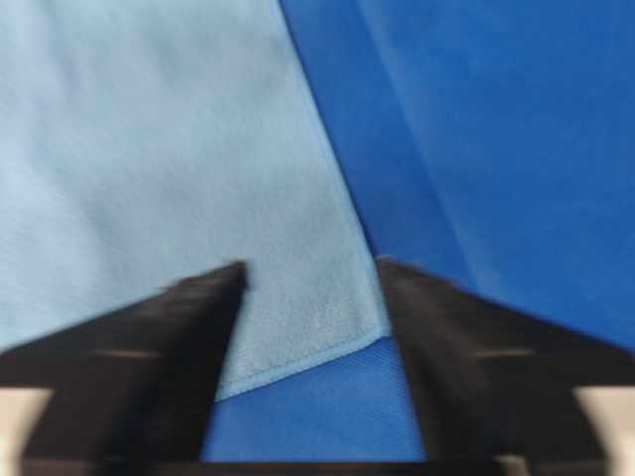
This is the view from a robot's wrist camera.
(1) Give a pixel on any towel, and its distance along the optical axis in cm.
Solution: (148,149), 29 cm
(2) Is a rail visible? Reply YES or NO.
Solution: NO
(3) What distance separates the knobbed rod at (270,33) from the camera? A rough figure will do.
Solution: Not visible
